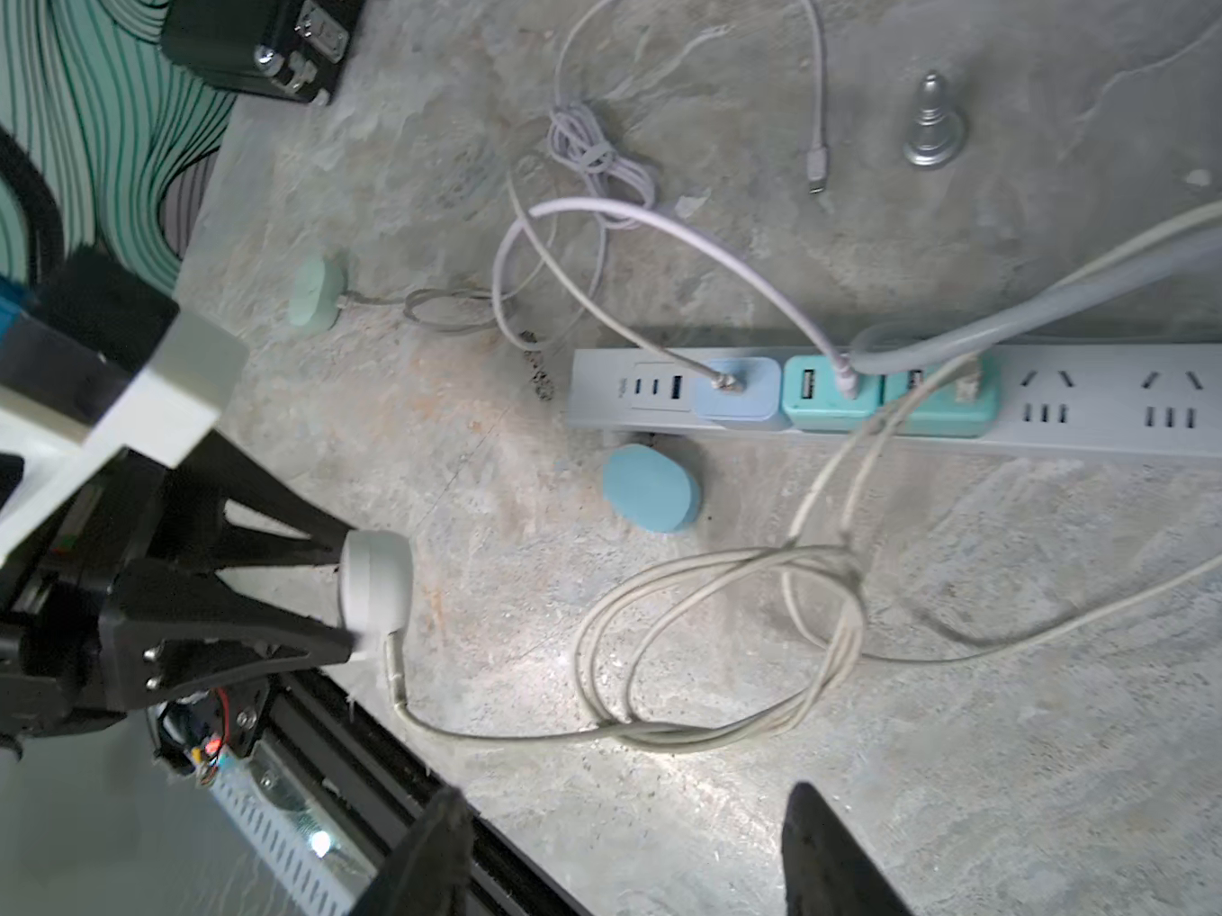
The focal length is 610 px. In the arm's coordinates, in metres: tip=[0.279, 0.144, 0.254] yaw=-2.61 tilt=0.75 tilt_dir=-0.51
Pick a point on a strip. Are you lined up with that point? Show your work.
Strip: pixel (1136, 406)
Going straight down, the gripper lands at: (816, 653)
Offset right in the picture ≈ 0.135 m
Offset up in the picture ≈ 0.103 m
Picture right, in the arm's axes = (cos(yaw), sin(yaw)) = (cos(-2.61), sin(-2.61)) = (-0.862, -0.507)
Picture up, in the arm's axes = (-sin(yaw), cos(yaw)) = (0.507, -0.862)
Move = offset right * picture right + offset up * picture up = 0.135 * (-0.862, -0.507) + 0.103 * (0.507, -0.862) = (-0.064, -0.157) m
Goal = tip + move = (0.279, 0.144) + (-0.064, -0.157) = (0.215, -0.013) m
Distance to move = sqrt((-0.064)^2 + (-0.157)^2) = 0.170 m
Lined up (within 0.02 m)? 0.170 >= 0.02, so no
